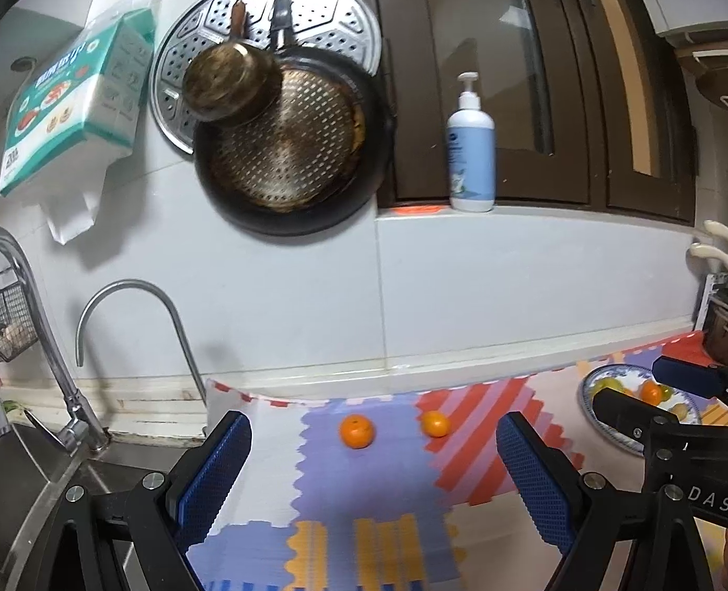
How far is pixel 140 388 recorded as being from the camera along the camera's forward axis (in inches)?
16.48

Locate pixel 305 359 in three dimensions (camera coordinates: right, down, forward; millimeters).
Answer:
(-78, 85, 421)

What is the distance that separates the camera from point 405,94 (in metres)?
0.375

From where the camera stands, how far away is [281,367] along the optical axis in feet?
1.388

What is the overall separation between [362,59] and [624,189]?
486 mm

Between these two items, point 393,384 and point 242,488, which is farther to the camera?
point 393,384

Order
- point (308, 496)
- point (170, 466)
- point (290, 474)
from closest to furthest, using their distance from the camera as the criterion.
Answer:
point (308, 496) → point (290, 474) → point (170, 466)

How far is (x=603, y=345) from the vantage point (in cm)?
42.3

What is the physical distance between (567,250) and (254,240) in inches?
16.30

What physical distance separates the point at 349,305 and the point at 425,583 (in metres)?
0.317

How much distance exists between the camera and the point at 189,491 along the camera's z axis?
6.3 cm

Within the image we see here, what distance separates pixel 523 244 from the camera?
38.0 centimetres

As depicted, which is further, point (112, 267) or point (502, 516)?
point (112, 267)

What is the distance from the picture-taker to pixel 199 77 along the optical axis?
208 mm

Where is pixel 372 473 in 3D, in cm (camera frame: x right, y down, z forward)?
(0.9, 19.1, 30.7)

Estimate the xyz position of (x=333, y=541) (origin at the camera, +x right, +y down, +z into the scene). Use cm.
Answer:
(-3.0, 22.2, 22.9)

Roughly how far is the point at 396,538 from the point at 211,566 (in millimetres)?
181

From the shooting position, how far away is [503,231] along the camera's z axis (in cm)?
37.3

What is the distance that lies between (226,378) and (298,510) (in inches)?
8.87

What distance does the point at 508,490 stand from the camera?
0.846ft

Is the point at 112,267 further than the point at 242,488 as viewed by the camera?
Yes

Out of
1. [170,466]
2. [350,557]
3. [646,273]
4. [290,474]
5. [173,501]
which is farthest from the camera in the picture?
[646,273]

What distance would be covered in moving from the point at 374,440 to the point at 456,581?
20.0 cm
